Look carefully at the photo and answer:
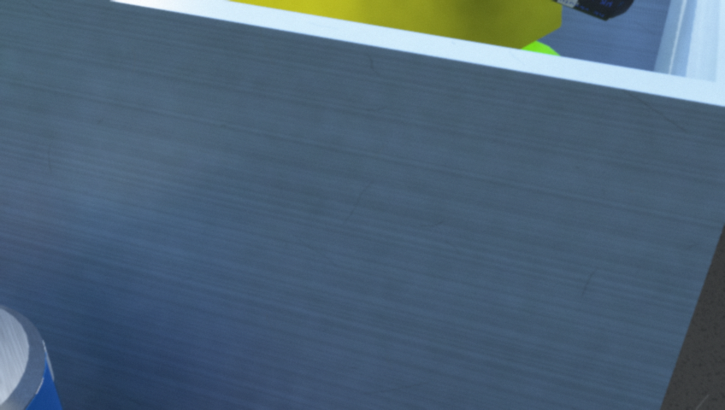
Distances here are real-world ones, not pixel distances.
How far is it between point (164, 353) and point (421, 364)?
10.2cm

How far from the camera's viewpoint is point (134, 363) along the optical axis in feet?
1.105

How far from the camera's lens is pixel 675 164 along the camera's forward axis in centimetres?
21.1

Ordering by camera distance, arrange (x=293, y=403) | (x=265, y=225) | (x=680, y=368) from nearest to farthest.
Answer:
(x=265, y=225)
(x=293, y=403)
(x=680, y=368)

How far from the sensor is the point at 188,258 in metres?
0.289

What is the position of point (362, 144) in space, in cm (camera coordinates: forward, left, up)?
(23.8, 0.0, 1.6)

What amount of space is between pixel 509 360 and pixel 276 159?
0.093m

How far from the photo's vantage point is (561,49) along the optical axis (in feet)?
2.062

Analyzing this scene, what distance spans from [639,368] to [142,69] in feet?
0.540

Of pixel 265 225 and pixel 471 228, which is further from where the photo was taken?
pixel 265 225

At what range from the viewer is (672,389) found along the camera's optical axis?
415mm

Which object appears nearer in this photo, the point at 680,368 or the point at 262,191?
the point at 262,191

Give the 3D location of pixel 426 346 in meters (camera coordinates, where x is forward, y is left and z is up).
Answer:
(0.278, -0.020, -0.044)

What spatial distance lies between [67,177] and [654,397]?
7.63 inches

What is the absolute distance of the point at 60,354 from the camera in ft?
1.148

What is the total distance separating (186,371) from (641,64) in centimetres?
41.8

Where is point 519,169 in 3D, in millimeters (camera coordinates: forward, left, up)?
(226, -40, 9)

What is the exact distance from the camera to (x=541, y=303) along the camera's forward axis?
0.251 metres

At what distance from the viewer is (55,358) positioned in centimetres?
35.3

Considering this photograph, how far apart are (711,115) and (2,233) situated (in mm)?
238

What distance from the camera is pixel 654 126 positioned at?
0.677 ft

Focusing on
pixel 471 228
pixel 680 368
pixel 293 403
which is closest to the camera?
pixel 471 228

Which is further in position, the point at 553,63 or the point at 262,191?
the point at 262,191
